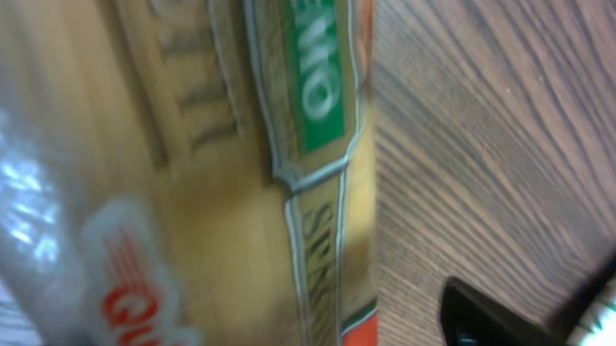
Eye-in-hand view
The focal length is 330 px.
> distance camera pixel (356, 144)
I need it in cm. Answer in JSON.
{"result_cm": 11.0}
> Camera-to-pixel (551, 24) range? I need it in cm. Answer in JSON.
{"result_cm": 11.8}
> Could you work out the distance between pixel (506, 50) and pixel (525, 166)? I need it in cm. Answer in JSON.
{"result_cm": 5.2}
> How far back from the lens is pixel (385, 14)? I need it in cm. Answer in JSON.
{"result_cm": 10.0}
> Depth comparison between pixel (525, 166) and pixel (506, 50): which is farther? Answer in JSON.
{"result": "pixel (525, 166)"}
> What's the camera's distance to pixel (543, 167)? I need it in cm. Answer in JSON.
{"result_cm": 14.2}
